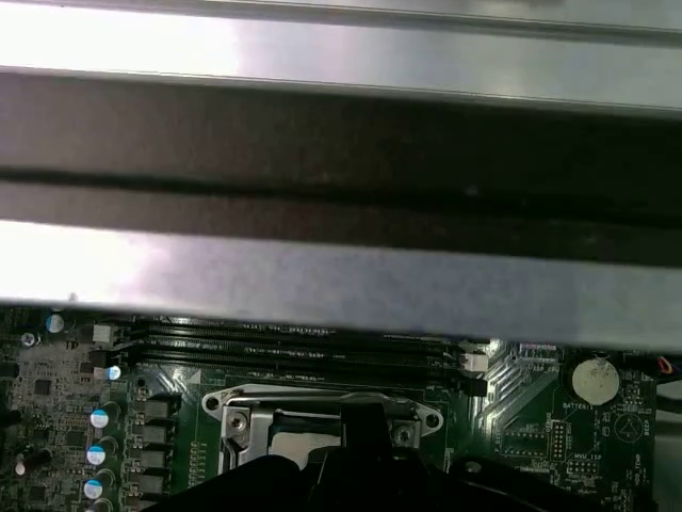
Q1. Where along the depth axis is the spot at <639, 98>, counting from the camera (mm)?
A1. Roughly 210 mm.

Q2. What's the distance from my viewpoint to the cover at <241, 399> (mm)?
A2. Roughly 178 mm.

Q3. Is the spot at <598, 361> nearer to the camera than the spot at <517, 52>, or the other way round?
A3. The spot at <598, 361>.

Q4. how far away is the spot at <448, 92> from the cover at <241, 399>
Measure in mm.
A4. Roughly 174 mm.

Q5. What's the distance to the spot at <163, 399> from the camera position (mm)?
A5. Roughly 177 mm.

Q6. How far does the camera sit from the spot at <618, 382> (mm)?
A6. Roughly 177 mm.

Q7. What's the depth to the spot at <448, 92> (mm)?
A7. Roughly 209 mm.

